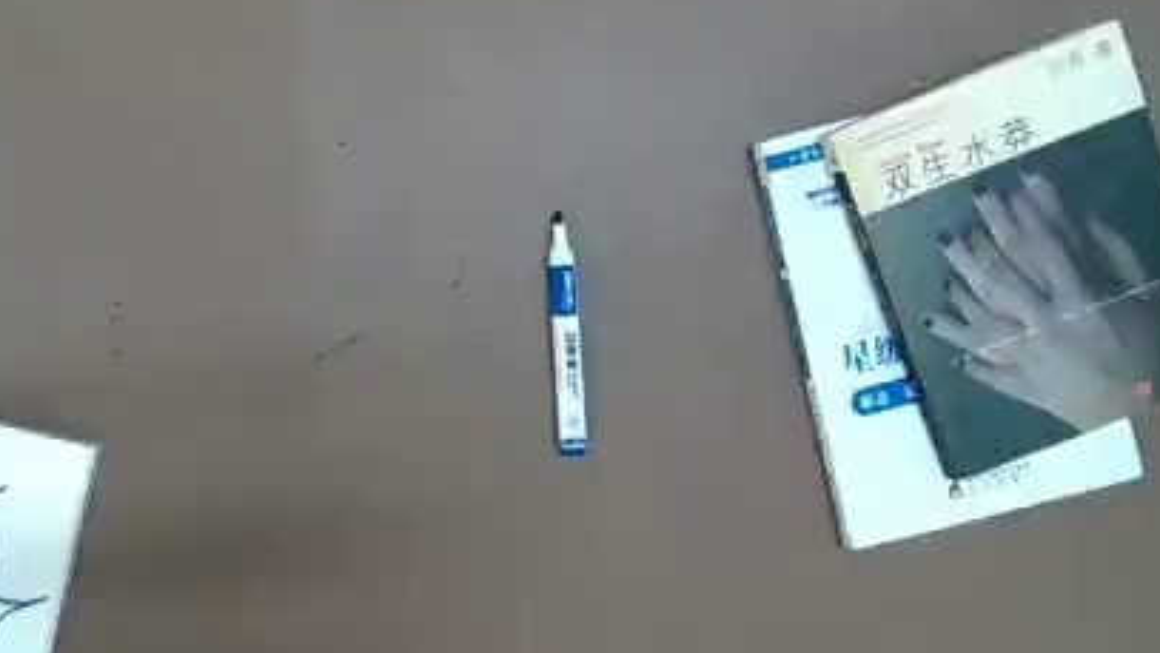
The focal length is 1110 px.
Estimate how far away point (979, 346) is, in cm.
60.6
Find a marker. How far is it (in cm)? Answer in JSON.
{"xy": [568, 337], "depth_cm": 61.7}
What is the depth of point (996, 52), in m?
0.618
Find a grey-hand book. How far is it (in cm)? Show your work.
Pixel: (1041, 289)
Edge pixels: (969, 77), (1096, 426)
Span in the image = sqrt((1096 - 969)^2 + (426 - 77)^2) = 371 px
Physical span ≈ 20.8 cm
Distance from the camera = focal length * physical span / span in the image = 1110 * 20.8 / 371 = 62.2 cm
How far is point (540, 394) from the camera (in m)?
0.628
